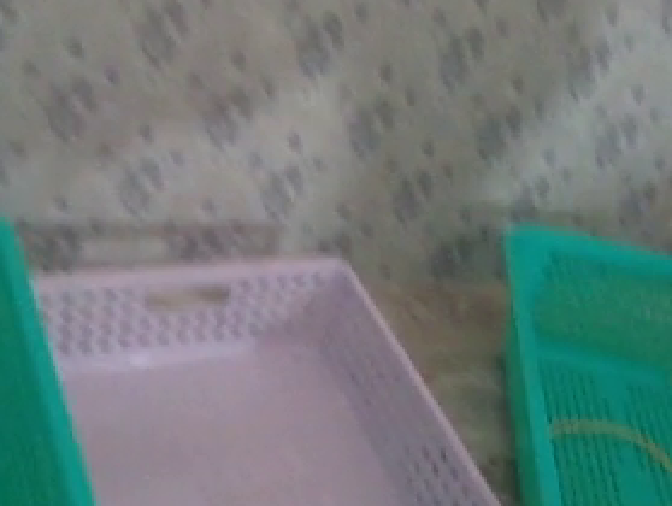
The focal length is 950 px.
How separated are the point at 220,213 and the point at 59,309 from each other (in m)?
0.167

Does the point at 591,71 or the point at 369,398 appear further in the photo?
the point at 591,71

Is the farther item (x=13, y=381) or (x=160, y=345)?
(x=160, y=345)

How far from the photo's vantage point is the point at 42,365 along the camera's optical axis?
543 millimetres

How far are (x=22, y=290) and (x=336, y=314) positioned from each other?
250mm

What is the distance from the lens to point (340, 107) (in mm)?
736

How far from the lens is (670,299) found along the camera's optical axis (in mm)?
822

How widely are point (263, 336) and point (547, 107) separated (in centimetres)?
30.0

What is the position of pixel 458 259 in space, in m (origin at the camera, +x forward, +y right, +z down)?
(0.875, 0.111, 0.006)

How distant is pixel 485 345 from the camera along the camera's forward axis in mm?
832

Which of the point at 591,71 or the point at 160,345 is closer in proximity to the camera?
the point at 160,345

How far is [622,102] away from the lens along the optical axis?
815 millimetres

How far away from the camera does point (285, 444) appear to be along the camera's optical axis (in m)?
0.679

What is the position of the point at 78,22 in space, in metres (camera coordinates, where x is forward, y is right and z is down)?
(0.632, -0.174, -0.154)

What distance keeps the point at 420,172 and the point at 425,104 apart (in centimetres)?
6.5

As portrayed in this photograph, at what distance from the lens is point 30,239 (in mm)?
725

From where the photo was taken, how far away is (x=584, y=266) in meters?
0.809

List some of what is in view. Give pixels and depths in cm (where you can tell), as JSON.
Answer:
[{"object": "lavender basket", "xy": [266, 480], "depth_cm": 64.8}, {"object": "yellow cable", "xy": [610, 430]}]
